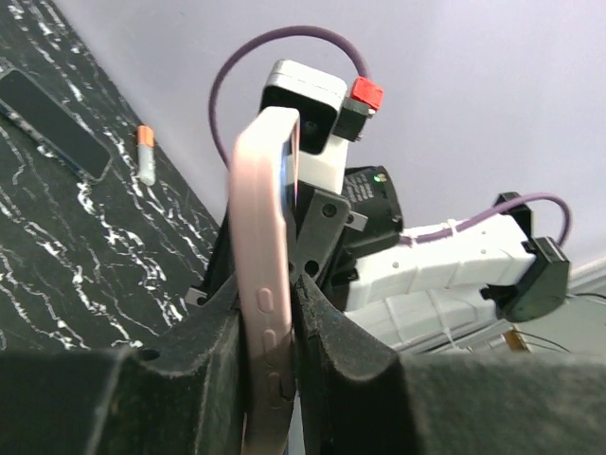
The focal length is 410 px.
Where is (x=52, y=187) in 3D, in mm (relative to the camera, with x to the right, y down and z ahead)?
(-277, -45, 434)

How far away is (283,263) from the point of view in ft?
0.310

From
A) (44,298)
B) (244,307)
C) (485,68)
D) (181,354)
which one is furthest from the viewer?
(485,68)

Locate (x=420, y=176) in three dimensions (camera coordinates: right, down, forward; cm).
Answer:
(19.9, -8.6, 70.8)

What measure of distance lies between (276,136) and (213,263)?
0.524 ft

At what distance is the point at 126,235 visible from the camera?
1.650ft

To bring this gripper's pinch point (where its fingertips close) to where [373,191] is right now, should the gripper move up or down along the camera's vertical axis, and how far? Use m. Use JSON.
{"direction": "up", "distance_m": 0.046}

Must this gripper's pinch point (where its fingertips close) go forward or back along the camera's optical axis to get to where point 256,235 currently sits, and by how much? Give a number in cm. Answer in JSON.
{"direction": "back", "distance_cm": 5.8}

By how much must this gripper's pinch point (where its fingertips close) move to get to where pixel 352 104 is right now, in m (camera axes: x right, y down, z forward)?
(0.039, -0.086, 0.078)

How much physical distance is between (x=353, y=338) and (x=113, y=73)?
0.723m

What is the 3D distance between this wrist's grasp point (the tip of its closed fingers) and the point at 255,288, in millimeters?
54

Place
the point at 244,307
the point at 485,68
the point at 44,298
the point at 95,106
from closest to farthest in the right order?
the point at 244,307 → the point at 44,298 → the point at 95,106 → the point at 485,68

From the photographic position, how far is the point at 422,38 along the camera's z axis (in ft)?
2.075

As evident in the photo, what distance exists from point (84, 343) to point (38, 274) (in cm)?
7.8

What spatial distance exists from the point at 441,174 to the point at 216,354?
2.240 feet

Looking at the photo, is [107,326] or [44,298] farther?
[107,326]

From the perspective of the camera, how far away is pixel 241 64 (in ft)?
2.185

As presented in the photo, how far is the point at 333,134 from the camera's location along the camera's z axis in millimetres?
237

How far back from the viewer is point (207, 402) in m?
0.069

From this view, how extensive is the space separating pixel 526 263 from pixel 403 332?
0.152 metres

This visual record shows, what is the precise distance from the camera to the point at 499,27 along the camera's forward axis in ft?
2.024

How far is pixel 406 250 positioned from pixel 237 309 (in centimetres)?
30.4

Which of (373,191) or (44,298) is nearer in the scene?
(373,191)

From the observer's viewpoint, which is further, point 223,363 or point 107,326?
point 107,326

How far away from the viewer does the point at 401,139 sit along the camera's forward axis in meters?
0.689

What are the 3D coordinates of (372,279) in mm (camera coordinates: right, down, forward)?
(62, 46, 371)

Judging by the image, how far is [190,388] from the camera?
0.195 feet
